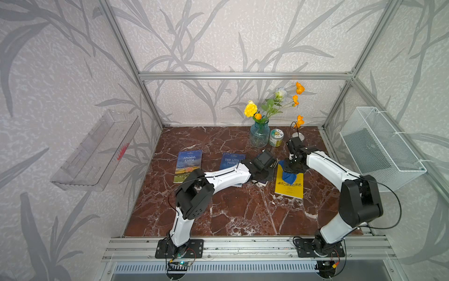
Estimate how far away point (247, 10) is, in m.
0.753
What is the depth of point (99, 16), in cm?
71.8
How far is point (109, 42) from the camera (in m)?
0.768
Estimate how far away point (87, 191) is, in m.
0.665
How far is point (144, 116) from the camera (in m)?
1.068
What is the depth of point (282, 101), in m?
1.050
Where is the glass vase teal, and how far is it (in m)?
(258, 134), 1.030 m
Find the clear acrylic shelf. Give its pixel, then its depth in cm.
(93, 165), 69.9 cm
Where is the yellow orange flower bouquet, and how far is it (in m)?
(271, 107), 0.945 m
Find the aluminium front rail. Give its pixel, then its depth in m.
(210, 249), 0.766 m
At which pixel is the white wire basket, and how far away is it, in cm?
(395, 166), 59.5 cm
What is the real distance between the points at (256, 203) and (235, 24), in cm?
86.6
